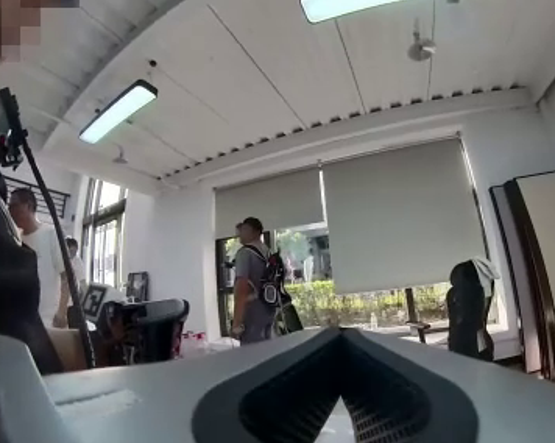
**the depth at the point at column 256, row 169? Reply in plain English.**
333 cm from the camera.

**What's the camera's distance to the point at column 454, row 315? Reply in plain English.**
123 cm, roughly.

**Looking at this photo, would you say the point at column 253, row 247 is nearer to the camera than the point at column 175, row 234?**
Yep

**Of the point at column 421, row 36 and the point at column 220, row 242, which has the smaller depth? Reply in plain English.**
That's the point at column 421, row 36.

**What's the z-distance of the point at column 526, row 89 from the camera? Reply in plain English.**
Roughly 150 cm.

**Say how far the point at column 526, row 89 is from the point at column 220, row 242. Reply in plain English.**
Around 468 cm, point to point.

